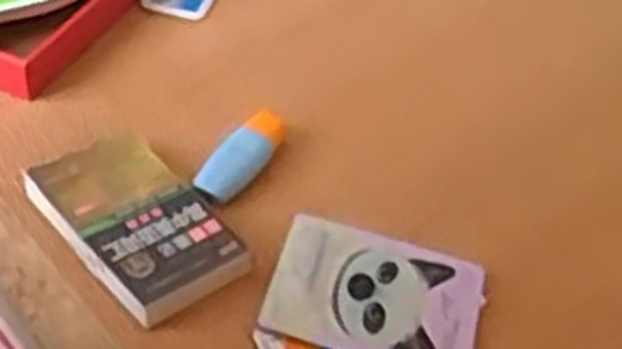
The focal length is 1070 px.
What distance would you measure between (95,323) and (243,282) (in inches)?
4.65

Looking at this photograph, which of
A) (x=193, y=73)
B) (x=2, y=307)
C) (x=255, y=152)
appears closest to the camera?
(x=2, y=307)

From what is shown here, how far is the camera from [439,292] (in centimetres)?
84.3

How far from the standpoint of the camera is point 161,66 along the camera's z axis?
41.26 inches

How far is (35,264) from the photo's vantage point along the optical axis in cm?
83.9

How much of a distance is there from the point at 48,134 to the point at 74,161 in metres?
0.04

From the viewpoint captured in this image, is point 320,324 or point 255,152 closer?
point 320,324

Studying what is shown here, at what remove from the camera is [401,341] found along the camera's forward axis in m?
0.81

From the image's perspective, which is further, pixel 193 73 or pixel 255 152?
pixel 193 73

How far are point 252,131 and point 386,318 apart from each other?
0.717 ft

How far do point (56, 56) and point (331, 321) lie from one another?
42.6 centimetres

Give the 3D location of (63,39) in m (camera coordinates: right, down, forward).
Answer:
(-0.245, -0.134, 1.060)

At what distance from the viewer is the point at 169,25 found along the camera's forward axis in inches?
42.17

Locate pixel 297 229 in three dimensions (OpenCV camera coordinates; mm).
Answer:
(-11, 44, 864)

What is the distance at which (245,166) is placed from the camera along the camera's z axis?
936 millimetres

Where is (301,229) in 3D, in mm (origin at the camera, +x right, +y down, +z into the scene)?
(-8, 44, 865)

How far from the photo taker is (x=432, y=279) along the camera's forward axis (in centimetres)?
84.9

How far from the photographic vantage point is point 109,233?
0.84 m

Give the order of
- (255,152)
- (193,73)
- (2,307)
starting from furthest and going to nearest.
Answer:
(193,73) > (255,152) > (2,307)

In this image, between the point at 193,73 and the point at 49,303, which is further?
the point at 193,73

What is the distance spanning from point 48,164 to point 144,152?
0.08 metres

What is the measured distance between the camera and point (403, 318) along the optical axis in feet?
2.69

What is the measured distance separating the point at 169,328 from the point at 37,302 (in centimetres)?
10.1
